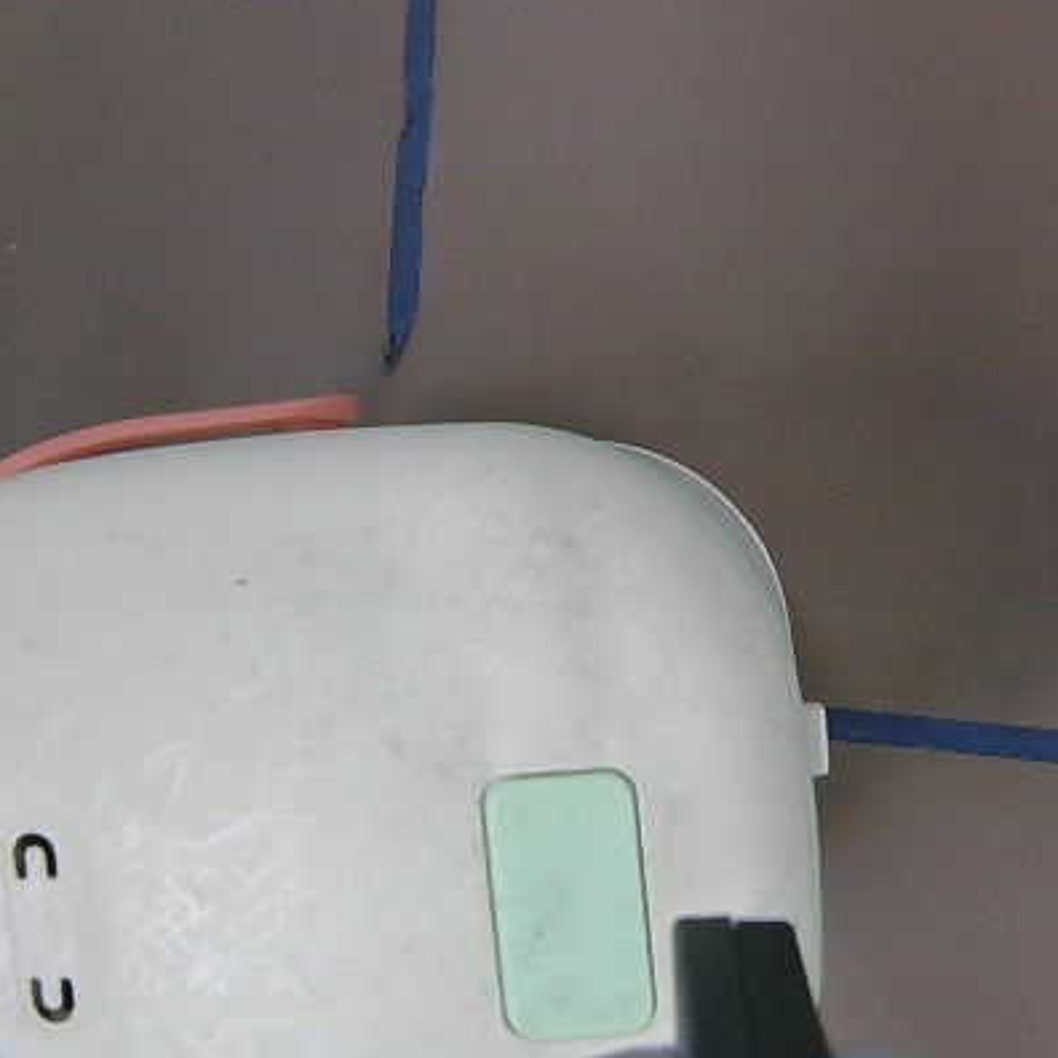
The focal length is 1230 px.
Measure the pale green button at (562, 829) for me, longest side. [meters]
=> About 0.044 m
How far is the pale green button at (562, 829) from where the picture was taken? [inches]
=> About 7.9 in
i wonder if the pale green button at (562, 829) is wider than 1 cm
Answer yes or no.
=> Yes
